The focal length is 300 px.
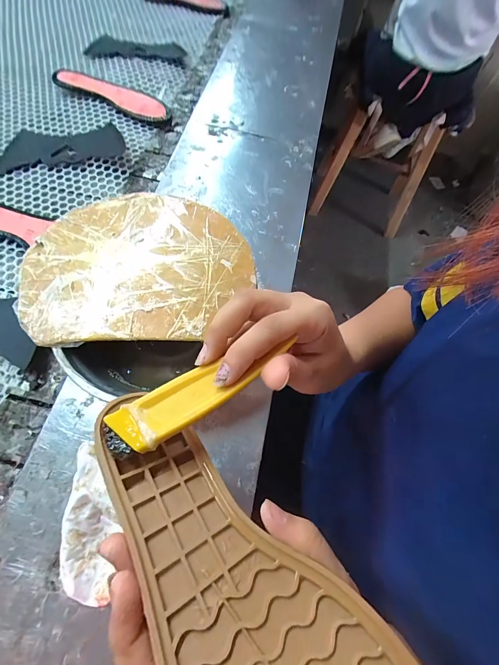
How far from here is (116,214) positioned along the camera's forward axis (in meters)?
0.357

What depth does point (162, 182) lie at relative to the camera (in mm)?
483

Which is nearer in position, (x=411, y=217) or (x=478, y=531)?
(x=478, y=531)

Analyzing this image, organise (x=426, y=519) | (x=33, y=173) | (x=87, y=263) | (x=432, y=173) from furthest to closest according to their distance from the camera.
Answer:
1. (x=432, y=173)
2. (x=33, y=173)
3. (x=87, y=263)
4. (x=426, y=519)

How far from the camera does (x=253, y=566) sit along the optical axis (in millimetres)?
152

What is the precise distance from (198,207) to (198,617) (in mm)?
367

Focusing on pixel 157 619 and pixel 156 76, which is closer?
pixel 157 619

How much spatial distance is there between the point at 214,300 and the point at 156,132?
0.416 m

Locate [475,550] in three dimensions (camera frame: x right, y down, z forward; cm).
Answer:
(13.8, 13.4, 18.7)

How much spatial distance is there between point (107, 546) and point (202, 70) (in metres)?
0.816

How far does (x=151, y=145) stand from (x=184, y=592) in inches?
24.41

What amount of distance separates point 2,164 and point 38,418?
42.8cm

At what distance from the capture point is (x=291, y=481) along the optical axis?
0.416m

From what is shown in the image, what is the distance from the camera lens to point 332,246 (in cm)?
149.5

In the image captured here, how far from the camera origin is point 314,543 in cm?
15.7

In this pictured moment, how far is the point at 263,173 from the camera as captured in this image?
0.501 metres

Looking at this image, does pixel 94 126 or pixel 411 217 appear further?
pixel 411 217

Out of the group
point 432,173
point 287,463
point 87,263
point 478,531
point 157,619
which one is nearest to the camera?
point 157,619

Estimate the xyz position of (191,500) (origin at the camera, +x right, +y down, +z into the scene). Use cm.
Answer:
(-3.3, 9.4, 17.1)

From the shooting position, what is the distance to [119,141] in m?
0.510

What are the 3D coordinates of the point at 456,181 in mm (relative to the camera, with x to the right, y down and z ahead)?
(1153, -838, 1690)

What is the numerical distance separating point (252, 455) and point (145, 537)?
18.8 cm

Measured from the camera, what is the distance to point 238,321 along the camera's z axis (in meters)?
0.189
